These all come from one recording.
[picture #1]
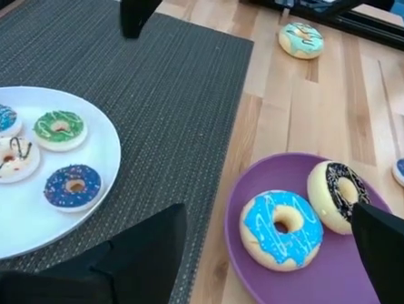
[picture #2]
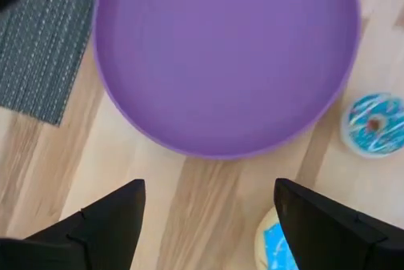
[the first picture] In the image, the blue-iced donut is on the left.
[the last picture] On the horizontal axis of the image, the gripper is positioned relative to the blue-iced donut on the left.
